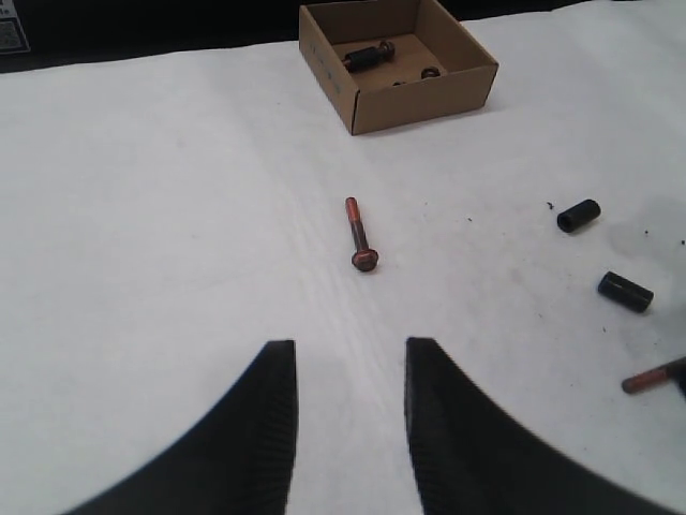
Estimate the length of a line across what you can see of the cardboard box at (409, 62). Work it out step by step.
Real span ≈ 17.5 cm
Endpoints: (312, 71), (490, 56)
Apparent span = √((490 - 312)² + (71 - 56)²) = 179 px
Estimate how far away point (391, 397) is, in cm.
33.3
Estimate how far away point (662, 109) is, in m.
0.57
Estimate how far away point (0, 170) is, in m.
0.42
